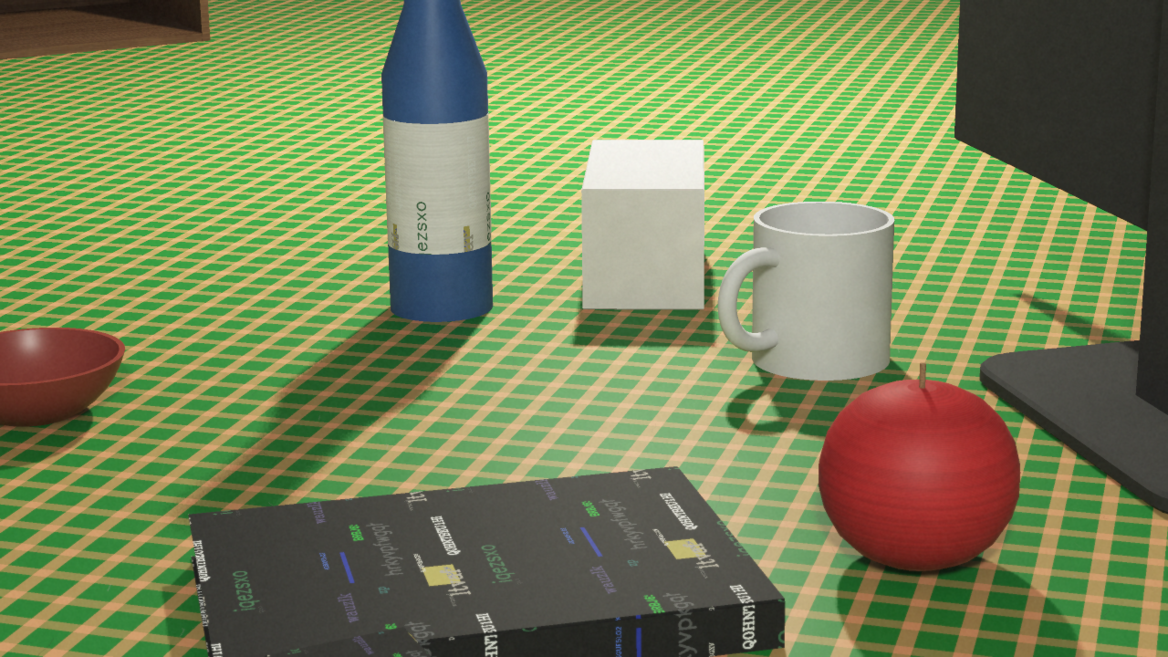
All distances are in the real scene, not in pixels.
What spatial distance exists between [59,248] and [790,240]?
532 mm

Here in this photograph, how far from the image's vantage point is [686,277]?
1219 millimetres

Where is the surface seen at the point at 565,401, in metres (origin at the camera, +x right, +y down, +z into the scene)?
(-0.009, 0.037, 1.073)

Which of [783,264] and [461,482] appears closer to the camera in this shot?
[461,482]

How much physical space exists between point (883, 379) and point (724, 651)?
33.9 cm

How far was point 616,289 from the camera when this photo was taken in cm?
122.4

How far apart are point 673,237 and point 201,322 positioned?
0.275 m

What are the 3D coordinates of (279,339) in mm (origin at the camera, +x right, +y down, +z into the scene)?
(-170, 6, 1179)

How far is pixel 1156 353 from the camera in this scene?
3.346 feet

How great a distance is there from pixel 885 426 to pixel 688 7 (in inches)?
61.14

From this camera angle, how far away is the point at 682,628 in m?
0.786

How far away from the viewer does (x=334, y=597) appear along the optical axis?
79.9cm

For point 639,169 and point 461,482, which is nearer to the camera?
point 461,482

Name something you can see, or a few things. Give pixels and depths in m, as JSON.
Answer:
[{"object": "mug", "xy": [815, 291], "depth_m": 1.087}]

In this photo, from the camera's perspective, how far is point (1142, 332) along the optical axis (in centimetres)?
103.1

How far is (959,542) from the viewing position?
0.836 metres

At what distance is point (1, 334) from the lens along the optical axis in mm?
1092

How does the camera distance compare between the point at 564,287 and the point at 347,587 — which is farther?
the point at 564,287
